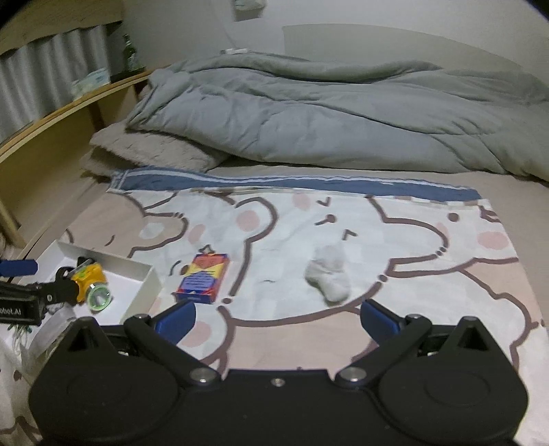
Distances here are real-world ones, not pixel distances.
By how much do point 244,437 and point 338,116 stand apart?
688 mm

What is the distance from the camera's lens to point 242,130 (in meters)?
0.618

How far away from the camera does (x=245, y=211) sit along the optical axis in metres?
0.472

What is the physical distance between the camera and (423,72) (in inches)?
27.02

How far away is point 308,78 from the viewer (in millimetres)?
750

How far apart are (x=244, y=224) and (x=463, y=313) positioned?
0.385 meters

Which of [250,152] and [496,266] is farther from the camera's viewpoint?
[250,152]

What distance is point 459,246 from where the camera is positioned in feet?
1.191

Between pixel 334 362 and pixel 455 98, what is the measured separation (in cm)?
77.9

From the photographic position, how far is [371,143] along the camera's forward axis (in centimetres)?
57.3

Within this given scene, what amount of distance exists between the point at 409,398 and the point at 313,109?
2.316 ft

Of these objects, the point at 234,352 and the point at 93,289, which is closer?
the point at 234,352

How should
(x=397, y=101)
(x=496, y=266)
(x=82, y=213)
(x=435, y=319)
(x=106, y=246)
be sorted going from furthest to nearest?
(x=397, y=101) → (x=82, y=213) → (x=106, y=246) → (x=496, y=266) → (x=435, y=319)

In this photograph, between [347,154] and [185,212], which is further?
[347,154]

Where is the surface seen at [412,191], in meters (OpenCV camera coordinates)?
(0.273, -0.096, 0.470)

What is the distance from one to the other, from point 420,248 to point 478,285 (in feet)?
0.389

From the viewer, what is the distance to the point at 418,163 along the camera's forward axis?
557 millimetres

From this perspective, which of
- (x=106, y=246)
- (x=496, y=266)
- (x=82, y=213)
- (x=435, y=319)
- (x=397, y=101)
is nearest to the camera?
(x=435, y=319)

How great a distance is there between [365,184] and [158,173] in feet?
1.665

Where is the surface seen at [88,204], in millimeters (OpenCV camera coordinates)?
(-588, -103, 619)

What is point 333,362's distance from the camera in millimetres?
264

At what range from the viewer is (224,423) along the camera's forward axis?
40 millimetres

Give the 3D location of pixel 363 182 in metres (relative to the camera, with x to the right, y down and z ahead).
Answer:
(0.180, -0.121, 0.520)
